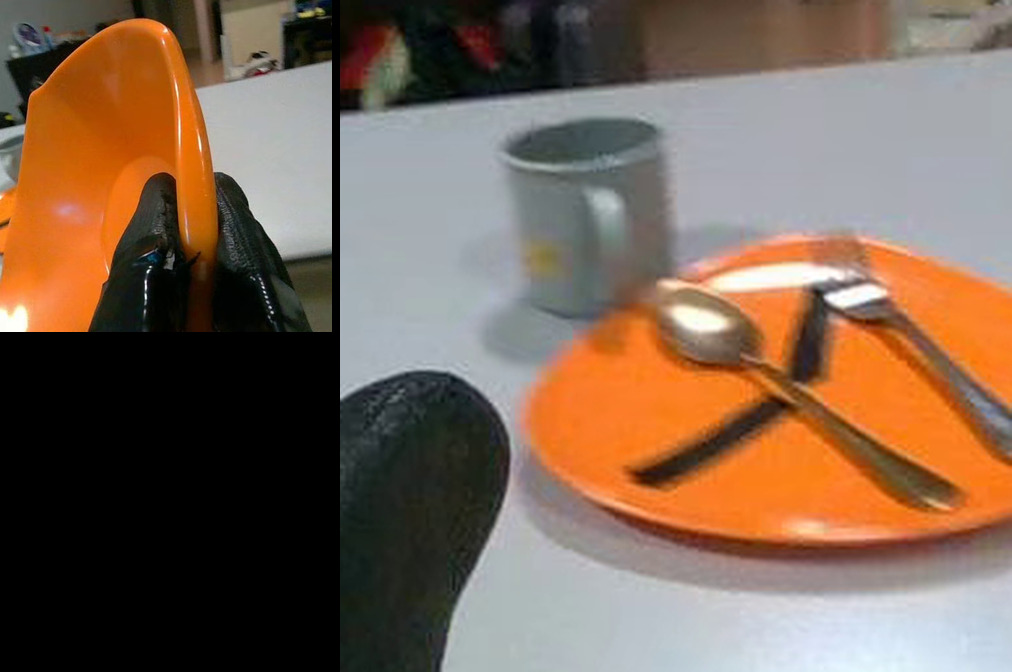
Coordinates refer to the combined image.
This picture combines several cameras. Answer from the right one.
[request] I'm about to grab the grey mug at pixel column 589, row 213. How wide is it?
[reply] Width-wise, the grey mug at pixel column 589, row 213 comes in at 68 mm.
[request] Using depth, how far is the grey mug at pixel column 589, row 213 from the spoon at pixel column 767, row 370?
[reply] The actual distance between the grey mug at pixel column 589, row 213 and the spoon at pixel column 767, row 370 is close to 103 mm.
